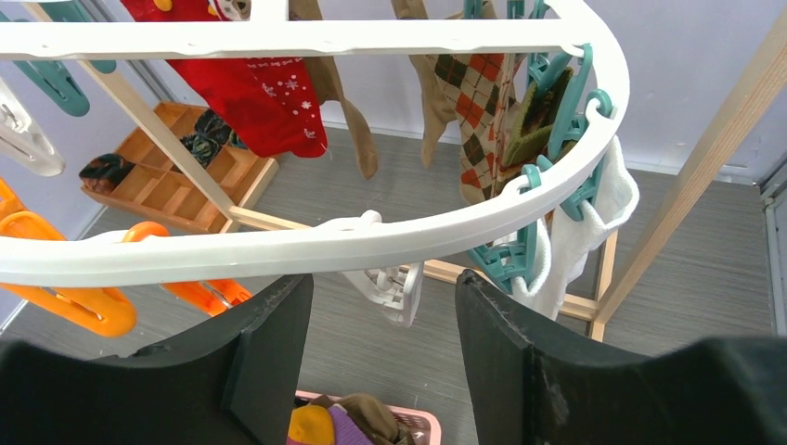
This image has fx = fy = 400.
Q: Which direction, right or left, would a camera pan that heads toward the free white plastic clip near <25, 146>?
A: left
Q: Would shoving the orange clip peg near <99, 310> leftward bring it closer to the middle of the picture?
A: no
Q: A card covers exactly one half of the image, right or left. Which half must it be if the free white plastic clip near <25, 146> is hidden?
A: left
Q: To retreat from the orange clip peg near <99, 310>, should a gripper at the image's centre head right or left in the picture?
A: right
